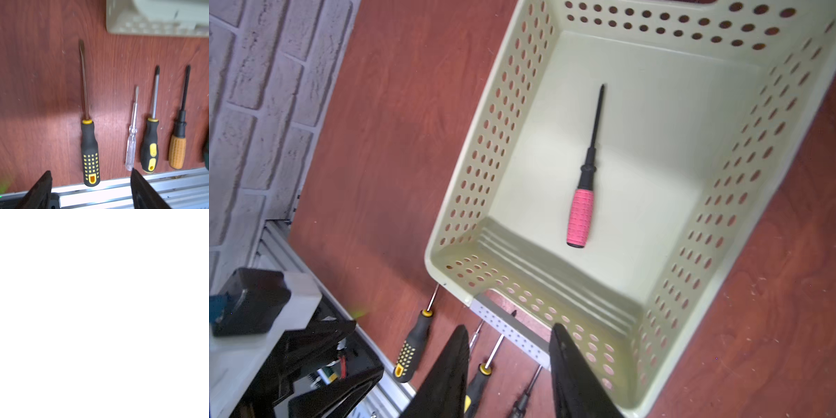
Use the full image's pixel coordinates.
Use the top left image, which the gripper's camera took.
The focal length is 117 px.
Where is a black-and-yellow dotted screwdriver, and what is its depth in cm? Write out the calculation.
Location: (89, 144)
Endpoints: (81, 39), (92, 186)
Size in pixels = sqrt((92 - 81)^2 + (186 - 39)^2) = 147 px
Actual size ≈ 19.3 cm
Distance = focal length * actual size / size in pixels = 117 * 19.3 / 147 = 15.4 cm
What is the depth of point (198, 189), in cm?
25.5
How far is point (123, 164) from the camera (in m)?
0.208
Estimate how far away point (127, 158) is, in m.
0.198
